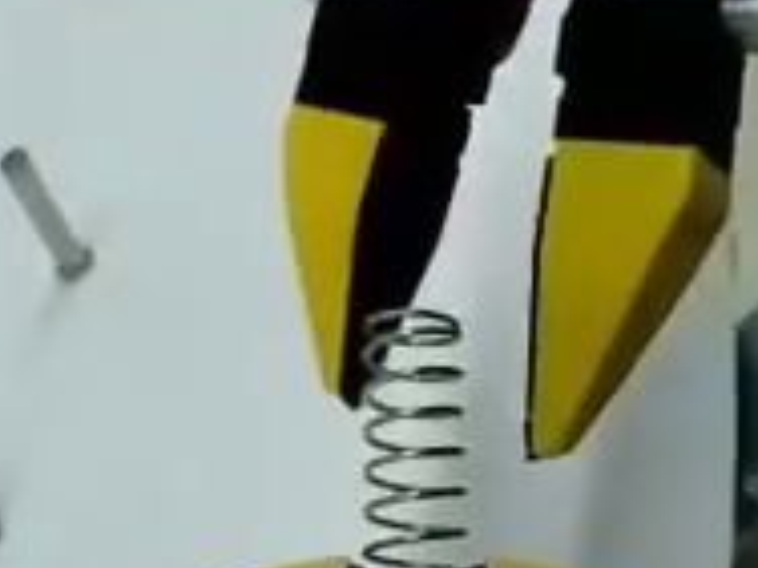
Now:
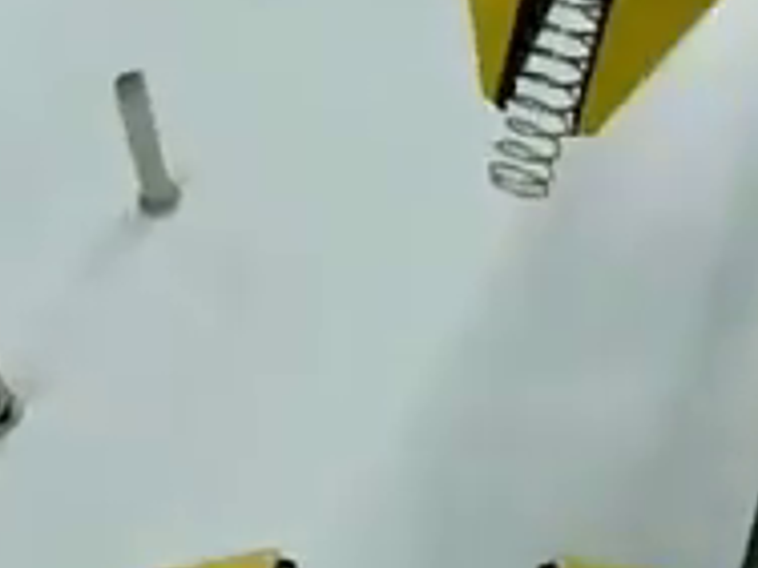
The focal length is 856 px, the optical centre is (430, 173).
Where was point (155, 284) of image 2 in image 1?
[90, 347]
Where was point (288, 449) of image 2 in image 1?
[264, 489]
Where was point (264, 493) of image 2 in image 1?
[253, 540]
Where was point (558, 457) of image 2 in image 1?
hidden
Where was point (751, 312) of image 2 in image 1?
hidden
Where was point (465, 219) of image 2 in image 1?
hidden
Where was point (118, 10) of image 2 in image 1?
out of view
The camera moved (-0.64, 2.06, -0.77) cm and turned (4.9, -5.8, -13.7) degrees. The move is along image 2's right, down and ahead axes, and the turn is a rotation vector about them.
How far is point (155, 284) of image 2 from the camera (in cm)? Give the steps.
Match in image 1: (90, 347)
Lens distortion: too large to triangulate
Estimated depth ≈ 29.0 cm
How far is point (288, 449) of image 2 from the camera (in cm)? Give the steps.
Match in image 1: (264, 489)
Lens distortion: too large to triangulate
Estimated depth ≈ 24.2 cm
